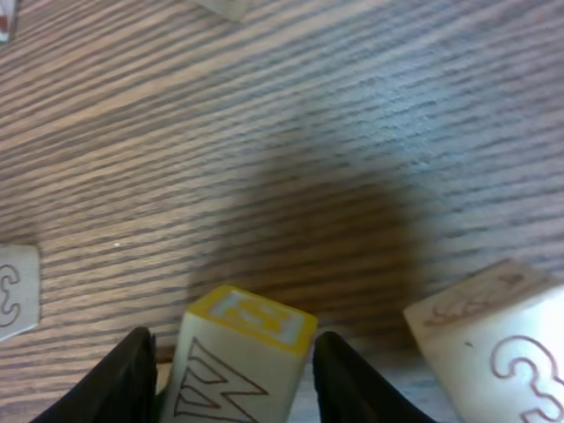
Q: Estimate the distance between the camera and point x=488, y=102. A rough figure will do.
A: 4 inches.
Q: So which is further, point x=517, y=291 or point x=396, y=131?
A: Point x=396, y=131.
Q: Is point x=170, y=293 less than 10 inches away from where the picture was taken? Write 1 for yes and 0 for no.
A: 1
Q: Find the depth of point x=46, y=33. A rough figure will do.
A: 5 inches.
